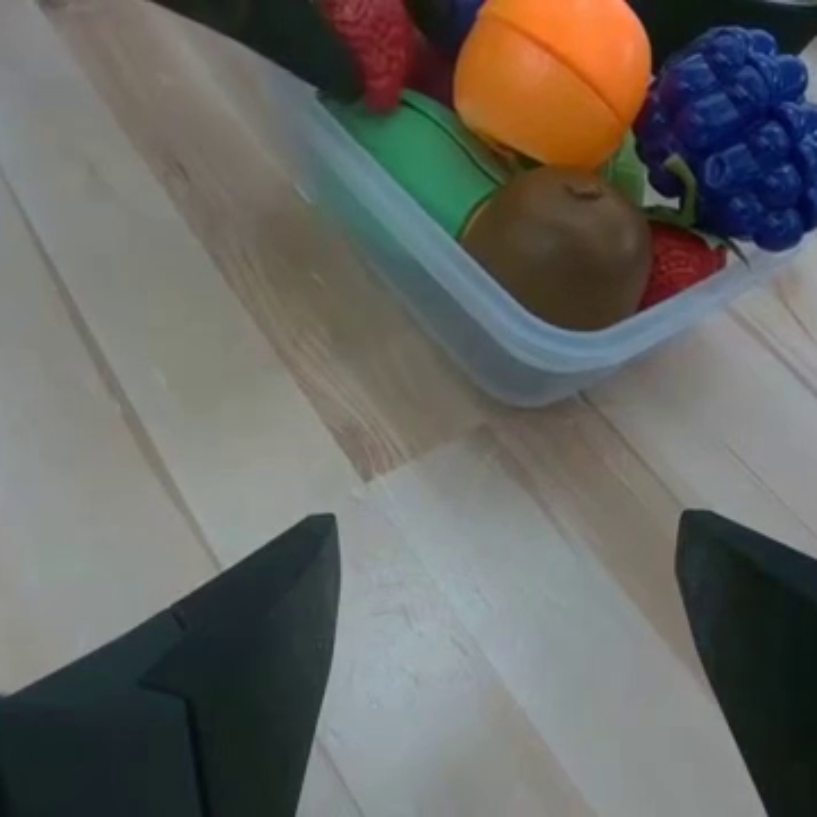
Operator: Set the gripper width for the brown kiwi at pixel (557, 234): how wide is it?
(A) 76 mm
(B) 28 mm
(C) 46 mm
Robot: (C)
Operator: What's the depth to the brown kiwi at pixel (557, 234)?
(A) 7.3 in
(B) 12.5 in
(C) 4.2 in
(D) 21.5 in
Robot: (A)
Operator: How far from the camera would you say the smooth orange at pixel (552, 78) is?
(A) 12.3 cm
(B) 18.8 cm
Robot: (B)
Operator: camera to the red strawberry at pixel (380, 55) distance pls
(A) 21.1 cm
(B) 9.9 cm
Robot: (A)
